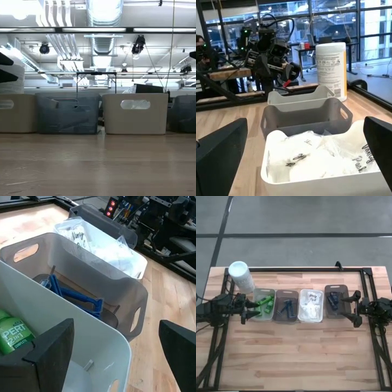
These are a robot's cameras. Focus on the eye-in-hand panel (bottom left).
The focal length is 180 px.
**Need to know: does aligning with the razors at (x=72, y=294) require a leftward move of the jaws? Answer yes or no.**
Yes.

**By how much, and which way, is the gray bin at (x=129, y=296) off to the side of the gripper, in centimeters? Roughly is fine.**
Right by 4 cm.

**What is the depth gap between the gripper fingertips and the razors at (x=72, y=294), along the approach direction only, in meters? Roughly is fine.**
0.19 m.

